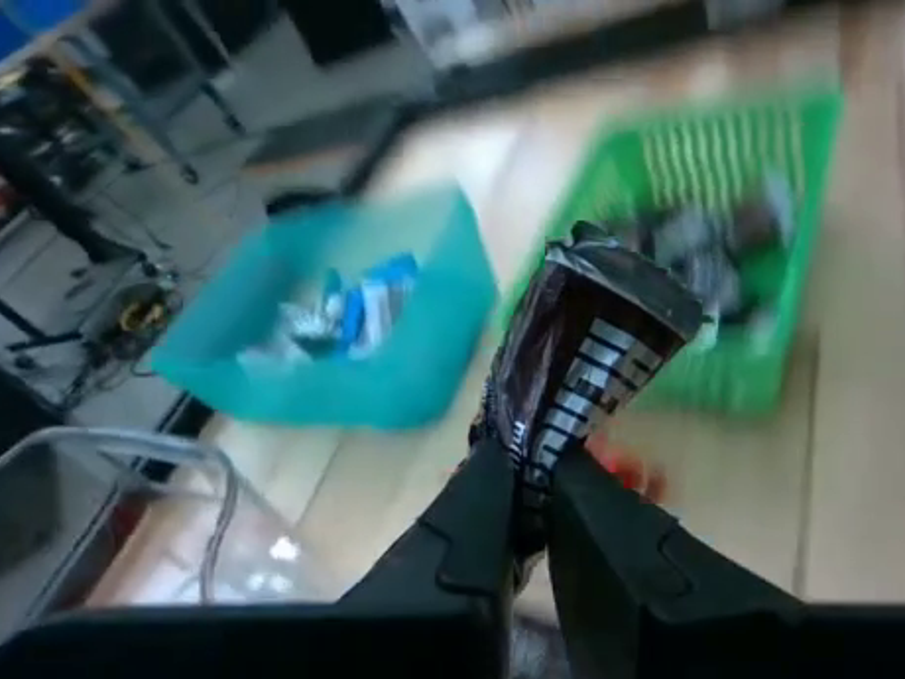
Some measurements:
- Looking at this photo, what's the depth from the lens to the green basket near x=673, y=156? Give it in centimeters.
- Around 32.3 cm.
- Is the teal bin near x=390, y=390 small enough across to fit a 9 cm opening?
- nope
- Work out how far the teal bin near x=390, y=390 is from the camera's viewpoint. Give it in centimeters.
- The teal bin near x=390, y=390 sits about 30.3 cm away.
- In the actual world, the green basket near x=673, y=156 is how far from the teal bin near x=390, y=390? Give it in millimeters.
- That's roughly 185 mm.
